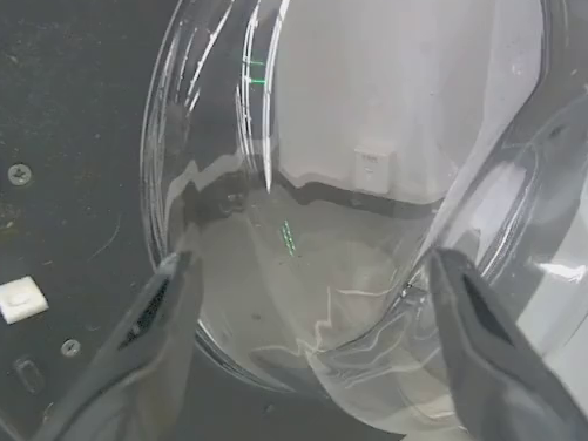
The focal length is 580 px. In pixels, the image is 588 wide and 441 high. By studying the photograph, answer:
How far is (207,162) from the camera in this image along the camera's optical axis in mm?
221

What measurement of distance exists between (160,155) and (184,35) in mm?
45

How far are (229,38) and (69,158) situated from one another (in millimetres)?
73

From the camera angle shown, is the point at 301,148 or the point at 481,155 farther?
the point at 481,155

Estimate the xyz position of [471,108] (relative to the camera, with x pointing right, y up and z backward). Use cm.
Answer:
(8.1, 5.1, -25.8)

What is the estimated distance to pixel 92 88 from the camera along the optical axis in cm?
20.9

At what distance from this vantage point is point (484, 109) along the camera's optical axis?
0.861 ft

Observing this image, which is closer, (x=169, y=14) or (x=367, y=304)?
(x=169, y=14)

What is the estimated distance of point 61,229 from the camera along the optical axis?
8.56 inches

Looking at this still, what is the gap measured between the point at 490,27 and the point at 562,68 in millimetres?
50

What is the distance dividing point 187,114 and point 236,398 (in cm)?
15.3

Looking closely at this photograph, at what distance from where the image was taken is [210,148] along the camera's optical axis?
0.219 metres

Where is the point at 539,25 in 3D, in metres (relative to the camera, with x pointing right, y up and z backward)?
(0.115, 0.092, -0.263)

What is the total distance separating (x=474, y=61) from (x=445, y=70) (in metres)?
0.017

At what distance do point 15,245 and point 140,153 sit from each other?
0.055 metres

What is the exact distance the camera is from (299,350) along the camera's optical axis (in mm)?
243

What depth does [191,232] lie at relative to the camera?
229 millimetres

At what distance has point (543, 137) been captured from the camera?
280 mm

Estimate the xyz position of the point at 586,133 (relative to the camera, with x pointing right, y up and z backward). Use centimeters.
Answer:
(15.0, 4.5, -28.6)

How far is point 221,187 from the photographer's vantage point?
0.223 meters
